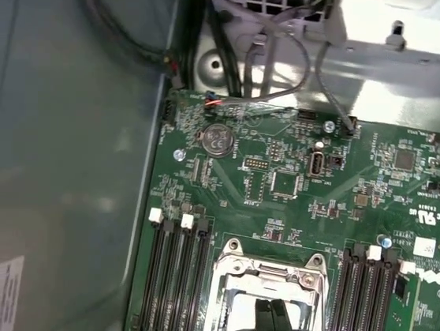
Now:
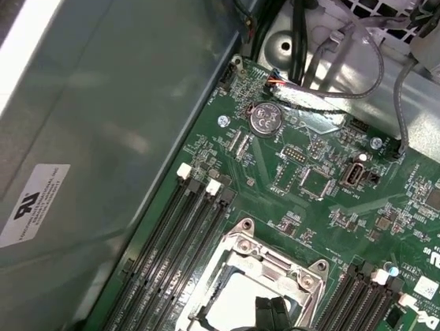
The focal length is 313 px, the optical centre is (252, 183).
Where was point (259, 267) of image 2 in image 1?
[258, 281]
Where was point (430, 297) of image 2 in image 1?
[431, 255]
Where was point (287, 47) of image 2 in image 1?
[217, 65]
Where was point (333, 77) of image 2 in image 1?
[270, 77]
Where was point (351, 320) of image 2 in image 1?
[363, 302]
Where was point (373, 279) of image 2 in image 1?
[368, 257]
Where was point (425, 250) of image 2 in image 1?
[410, 211]
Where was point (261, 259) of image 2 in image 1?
[257, 273]
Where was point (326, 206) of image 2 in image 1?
[302, 202]
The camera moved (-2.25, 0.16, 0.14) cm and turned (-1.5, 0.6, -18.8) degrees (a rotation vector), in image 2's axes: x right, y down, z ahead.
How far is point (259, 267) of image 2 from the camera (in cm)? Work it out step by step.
Same point in image 1: (258, 281)
Lens distortion: small
Without the rotation = (258, 281) rotated by (1.5, -0.6, 18.8) degrees = (224, 268)
Parallax in x = 224 − 259 = -35 px
Pixels from centre = 224 − 252 = -28 px
Depth = (focal length × move right − pixels from centre × move ahead) ÷ parallax = (313 × (-2.25) − (-28) × 0.14) ÷ (-35) = (-704.25 − (-3.92)) ÷ (-35) = -700.33 ÷ (-35) = 20.0 cm
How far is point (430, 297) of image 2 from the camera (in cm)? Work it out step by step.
Same point in image 1: (431, 255)
Lens distortion: small
Without the rotation = (431, 255) rotated by (1.5, -0.6, 18.8) degrees = (394, 299)
Parallax in x = 394 − 430 = -36 px
Pixels from centre = 394 − 252 = 142 px
Depth = (focal length × move right − pixels from centre × move ahead) ÷ parallax = (313 × (-2.25) − 142 × 0.14) ÷ (-36) = (-704.25 − 19.88) ÷ (-36) = -724.13 ÷ (-36) = 20.1 cm
